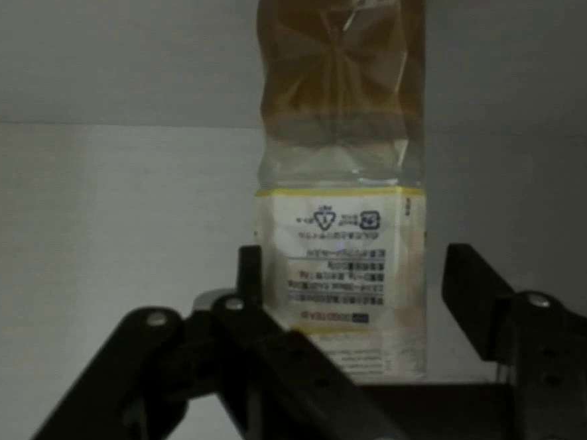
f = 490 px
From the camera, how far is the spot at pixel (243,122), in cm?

38.9

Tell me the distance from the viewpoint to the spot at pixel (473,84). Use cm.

30.5

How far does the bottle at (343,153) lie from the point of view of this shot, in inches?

6.2

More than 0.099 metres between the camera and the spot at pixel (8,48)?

Yes

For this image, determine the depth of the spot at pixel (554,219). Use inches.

17.5

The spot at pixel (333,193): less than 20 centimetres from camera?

Yes

